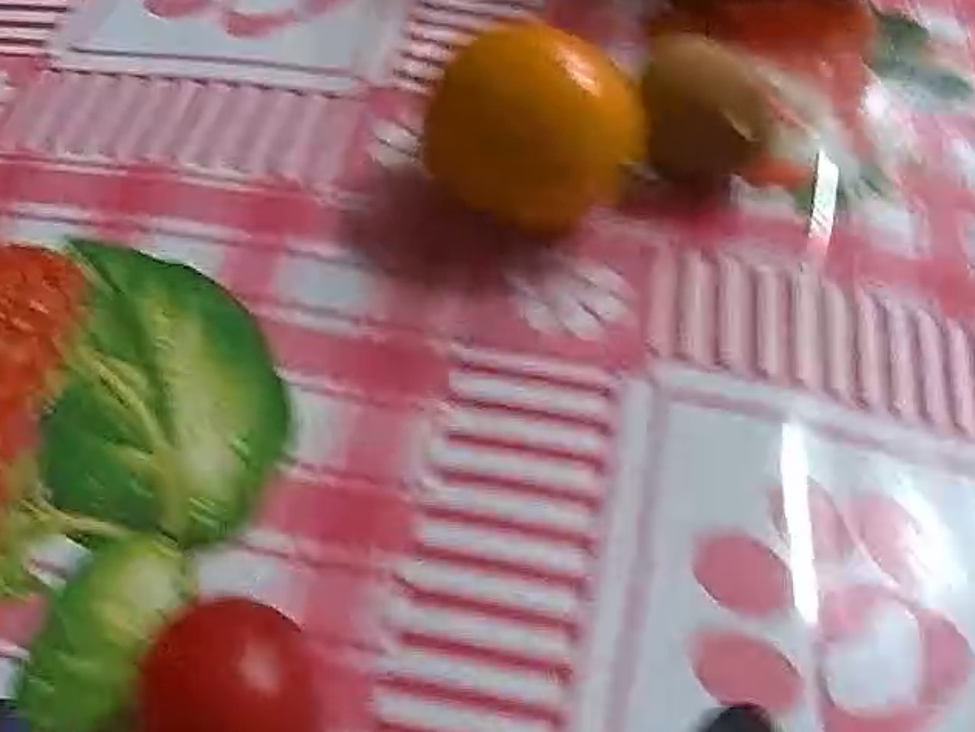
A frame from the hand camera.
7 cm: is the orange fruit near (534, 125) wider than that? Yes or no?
no
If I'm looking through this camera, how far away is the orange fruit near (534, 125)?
13.6 cm
